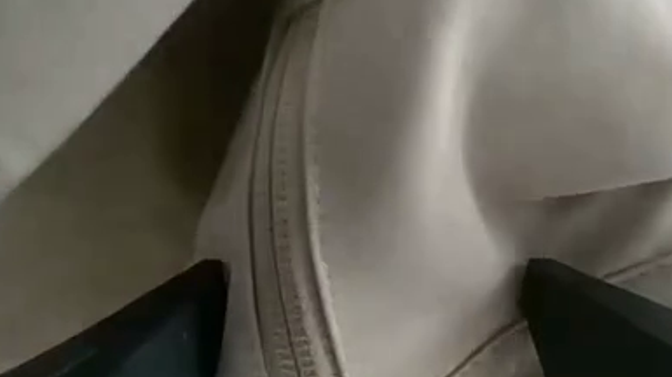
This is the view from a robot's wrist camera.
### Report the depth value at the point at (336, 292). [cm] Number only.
9.2

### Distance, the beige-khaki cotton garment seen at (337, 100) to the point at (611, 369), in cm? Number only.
5.6

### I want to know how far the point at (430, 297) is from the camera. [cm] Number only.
9.7

